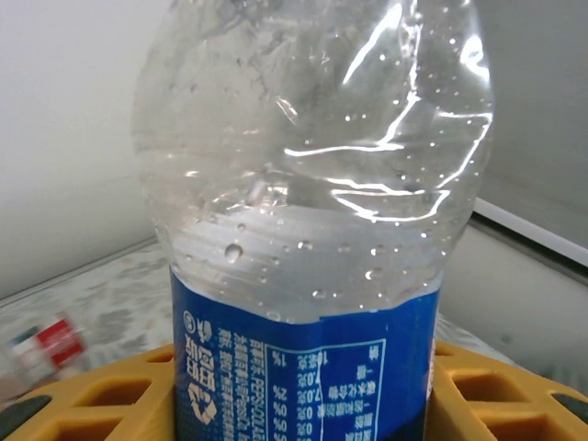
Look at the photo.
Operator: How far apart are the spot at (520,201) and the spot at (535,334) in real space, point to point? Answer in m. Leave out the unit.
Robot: 0.303
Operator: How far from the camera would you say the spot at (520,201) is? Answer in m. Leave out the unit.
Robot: 0.687
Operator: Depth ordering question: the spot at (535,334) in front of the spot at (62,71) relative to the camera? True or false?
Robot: false
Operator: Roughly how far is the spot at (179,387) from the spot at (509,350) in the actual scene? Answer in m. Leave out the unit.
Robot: 0.946
